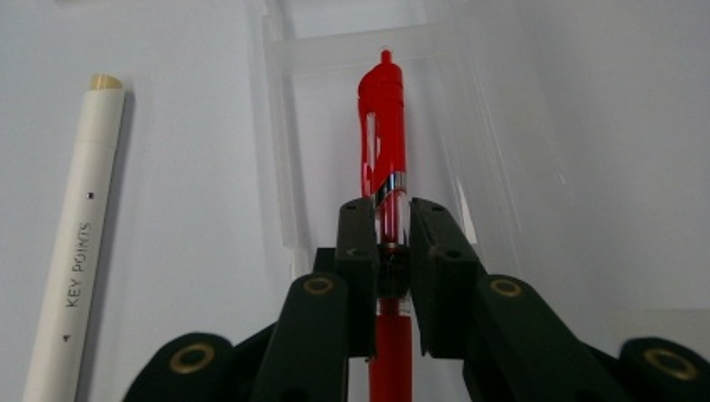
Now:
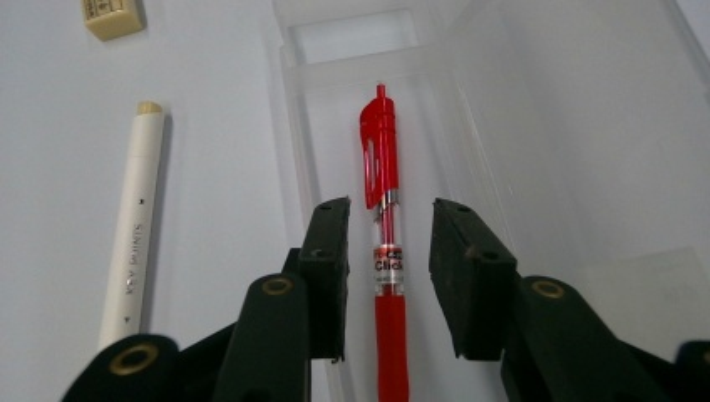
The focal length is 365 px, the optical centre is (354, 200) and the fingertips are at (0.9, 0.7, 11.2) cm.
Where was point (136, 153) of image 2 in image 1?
[87, 137]
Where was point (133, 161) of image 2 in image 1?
[82, 147]
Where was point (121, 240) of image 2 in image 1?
[64, 243]
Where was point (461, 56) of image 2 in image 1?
[476, 38]
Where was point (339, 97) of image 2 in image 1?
[331, 80]
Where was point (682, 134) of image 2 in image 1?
out of view
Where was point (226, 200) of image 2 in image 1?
[194, 195]
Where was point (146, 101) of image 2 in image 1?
[102, 74]
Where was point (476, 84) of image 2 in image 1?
[492, 71]
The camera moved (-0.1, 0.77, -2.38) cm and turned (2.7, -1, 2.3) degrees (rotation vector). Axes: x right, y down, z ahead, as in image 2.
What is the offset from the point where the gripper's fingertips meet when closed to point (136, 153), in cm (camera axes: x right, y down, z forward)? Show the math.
In image 1: (87, 137)
Lens distortion: small
Without the rotation = (87, 137) rotated by (-2.7, 1, -2.3) degrees = (96, 166)
Parallax in x = 96 - 136 = -40 px
Pixels from centre = 96 - 354 = -258 px
Depth = (focal length × move right - pixels from centre × move ahead) / parallax = (365 × (-0.1) - (-258) × (-2.38)) / (-40) = (-36.5 - 614.04) / (-40) = -650.54 / (-40) = 16.3 cm
Right of the camera = (x - centre x) × depth / focal length = (136 - 354) × 16.3 / 365 = -9.7 cm
Down from the camera = (y - centre y) × depth / focal length = (153 - 200) × 16.3 / 365 = -2.1 cm
From the fingertips = (right, down, depth) - fingertips = (-9.7, -2.1, 16.3) - (0.9, 0.7, 11.2) = (-10.6, -2.8, 5.1) cm
Between the fingers? no
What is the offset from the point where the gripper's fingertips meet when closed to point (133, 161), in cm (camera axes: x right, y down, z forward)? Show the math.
In image 1: (82, 147)
Lens distortion: small
Without the rotation = (82, 147) rotated by (-2.7, 1, -2.3) degrees = (92, 176)
Parallax in x = 92 - 133 = -41 px
Pixels from centre = 92 - 354 = -262 px
Depth = (focal length × move right - pixels from centre × move ahead) / parallax = (365 × (-0.1) - (-262) × (-2.38)) / (-41) = (-36.5 - 623.56) / (-41) = -660.06 / (-41) = 16.1 cm
Right of the camera = (x - centre x) × depth / focal length = (133 - 354) × 16.1 / 365 = -9.7 cm
Down from the camera = (y - centre y) × depth / focal length = (161 - 200) × 16.1 / 365 = -1.7 cm
From the fingertips = (right, down, depth) - fingertips = (-9.7, -1.7, 16.1) - (0.9, 0.7, 11.2) = (-10.6, -2.4, 4.9) cm
Between the fingers? no
